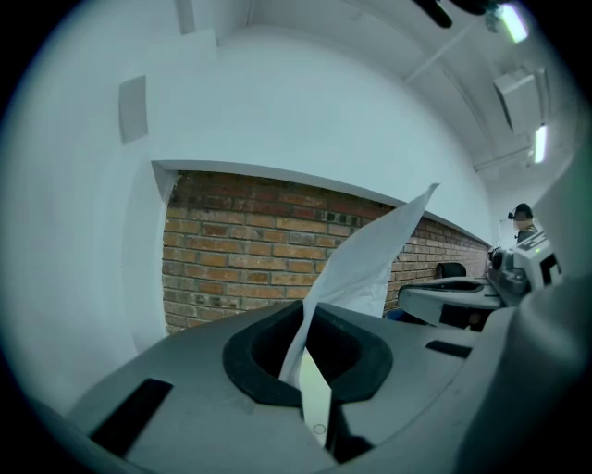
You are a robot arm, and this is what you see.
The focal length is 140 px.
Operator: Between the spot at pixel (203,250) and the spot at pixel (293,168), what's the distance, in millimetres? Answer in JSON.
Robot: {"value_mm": 474}
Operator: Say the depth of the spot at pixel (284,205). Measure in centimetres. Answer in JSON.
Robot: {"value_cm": 59.2}
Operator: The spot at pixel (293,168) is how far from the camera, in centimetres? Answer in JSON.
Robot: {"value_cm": 45.0}
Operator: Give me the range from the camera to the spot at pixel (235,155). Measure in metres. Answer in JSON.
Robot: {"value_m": 0.400}
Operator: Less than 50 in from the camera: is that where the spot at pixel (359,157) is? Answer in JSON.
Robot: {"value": true}
